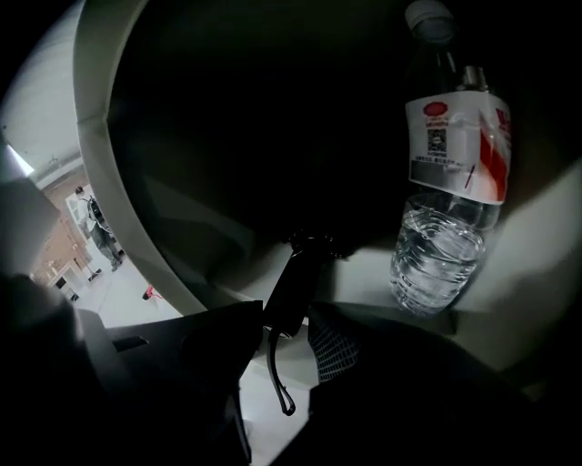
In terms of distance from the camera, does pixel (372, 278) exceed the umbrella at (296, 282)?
Yes
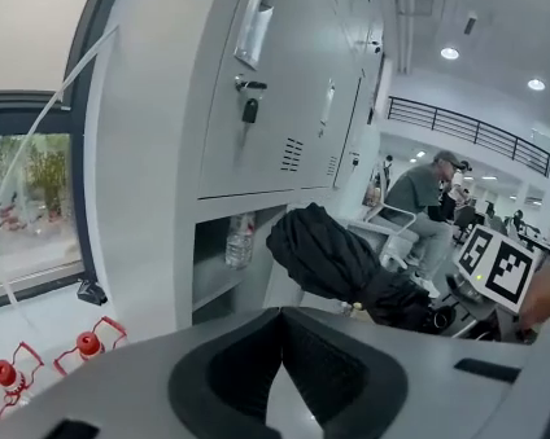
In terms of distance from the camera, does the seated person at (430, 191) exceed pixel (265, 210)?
Yes
